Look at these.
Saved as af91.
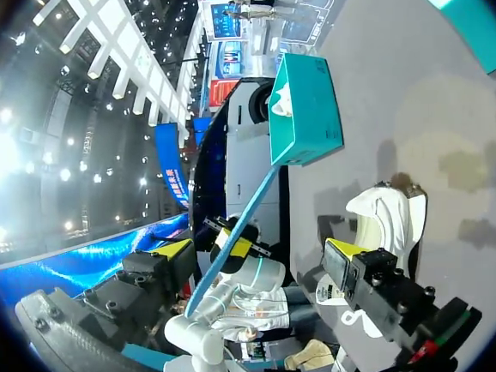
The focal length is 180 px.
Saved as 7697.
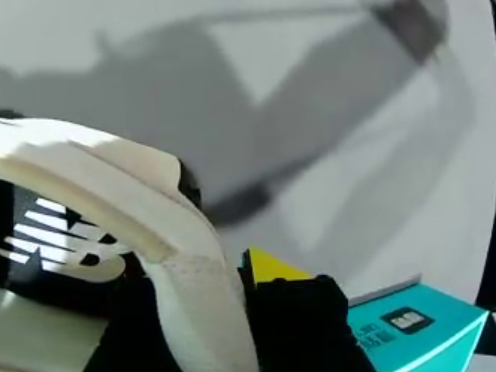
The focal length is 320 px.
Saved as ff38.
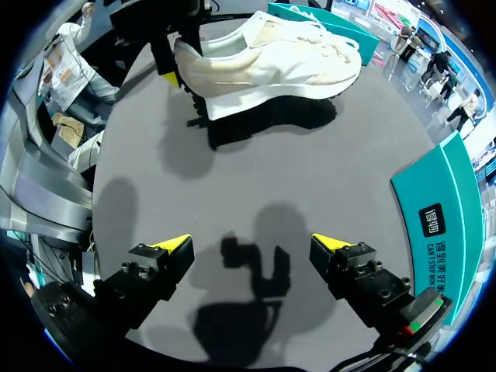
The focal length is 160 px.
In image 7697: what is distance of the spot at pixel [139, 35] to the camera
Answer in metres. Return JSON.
{"estimate_m": 0.26}

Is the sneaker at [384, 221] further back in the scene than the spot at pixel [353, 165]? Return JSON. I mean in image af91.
{"estimate": false}

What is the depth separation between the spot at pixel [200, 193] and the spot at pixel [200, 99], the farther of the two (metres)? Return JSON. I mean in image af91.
{"estimate_m": 3.66}

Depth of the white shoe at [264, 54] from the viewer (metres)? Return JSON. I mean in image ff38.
{"estimate_m": 0.15}

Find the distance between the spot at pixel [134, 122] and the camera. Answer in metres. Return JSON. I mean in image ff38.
{"estimate_m": 0.30}

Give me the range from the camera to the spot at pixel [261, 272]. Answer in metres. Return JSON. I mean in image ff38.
{"estimate_m": 0.20}

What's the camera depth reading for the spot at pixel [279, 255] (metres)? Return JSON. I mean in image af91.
{"estimate_m": 2.70}

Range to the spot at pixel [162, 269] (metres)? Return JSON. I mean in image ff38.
{"estimate_m": 0.06}

